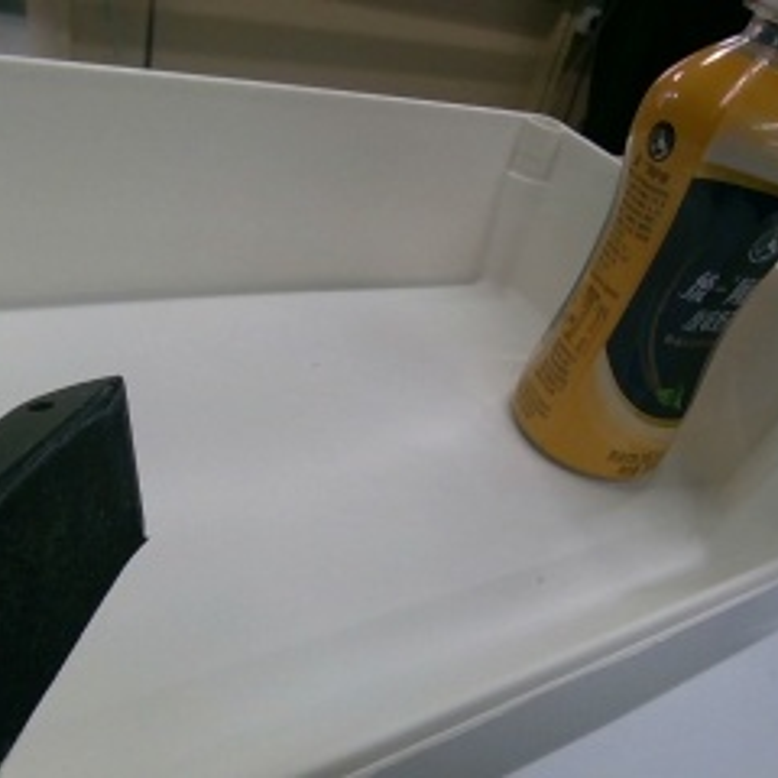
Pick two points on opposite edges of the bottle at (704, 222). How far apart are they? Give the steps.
Actual size ≈ 5.3 cm
Edges: (623, 169), (772, 267)
Apparent size = sqrt((772 - 623)^2 + (267 - 169)^2) = 178 px
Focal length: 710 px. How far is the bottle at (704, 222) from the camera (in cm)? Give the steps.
Depth = focal length * actual size / apparent size = 710 * 5.3 / 178 = 21.1 cm
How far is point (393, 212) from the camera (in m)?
0.30
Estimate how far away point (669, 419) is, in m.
0.24
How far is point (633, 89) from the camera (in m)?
1.57
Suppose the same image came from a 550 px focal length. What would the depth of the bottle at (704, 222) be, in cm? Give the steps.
Depth = focal length * actual size / apparent size = 550 * 5.3 / 178 = 16.4 cm
